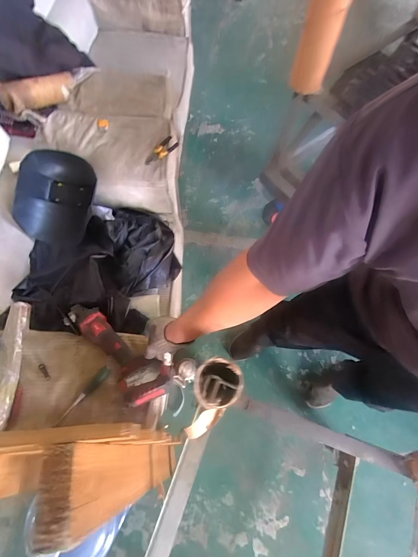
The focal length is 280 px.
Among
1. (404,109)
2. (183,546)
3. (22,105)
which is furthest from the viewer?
(183,546)

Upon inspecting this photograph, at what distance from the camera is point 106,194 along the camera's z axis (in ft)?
3.488

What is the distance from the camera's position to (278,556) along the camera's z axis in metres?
1.047

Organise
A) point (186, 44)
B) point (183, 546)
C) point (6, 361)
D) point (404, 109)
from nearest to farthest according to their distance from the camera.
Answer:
point (404, 109), point (6, 361), point (183, 546), point (186, 44)

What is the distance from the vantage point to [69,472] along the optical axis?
1.048 ft

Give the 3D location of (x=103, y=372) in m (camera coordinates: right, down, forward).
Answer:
(-0.283, 0.252, 0.745)

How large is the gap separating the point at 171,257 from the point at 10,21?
0.831 metres

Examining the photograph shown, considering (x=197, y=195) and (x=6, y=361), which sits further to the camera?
(x=197, y=195)

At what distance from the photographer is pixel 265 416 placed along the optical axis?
0.728 metres

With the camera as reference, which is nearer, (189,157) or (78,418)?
(78,418)

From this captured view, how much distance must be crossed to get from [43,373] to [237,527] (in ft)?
3.155

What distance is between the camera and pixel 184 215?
1.609 metres

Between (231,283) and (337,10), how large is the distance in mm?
657

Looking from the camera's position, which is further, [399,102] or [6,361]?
[6,361]

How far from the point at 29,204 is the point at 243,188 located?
1152 mm

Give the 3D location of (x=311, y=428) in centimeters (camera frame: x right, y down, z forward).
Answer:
(27.0, 39.5, 72.8)

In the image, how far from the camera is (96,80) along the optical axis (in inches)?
43.19

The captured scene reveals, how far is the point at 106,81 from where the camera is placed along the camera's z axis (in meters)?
1.119

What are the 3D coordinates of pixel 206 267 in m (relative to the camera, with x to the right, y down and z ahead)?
(-0.015, -0.057, 1.488)

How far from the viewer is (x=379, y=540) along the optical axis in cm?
106.0

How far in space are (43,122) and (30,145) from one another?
0.300ft

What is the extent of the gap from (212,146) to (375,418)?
67.15 inches

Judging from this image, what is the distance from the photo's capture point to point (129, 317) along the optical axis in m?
0.859
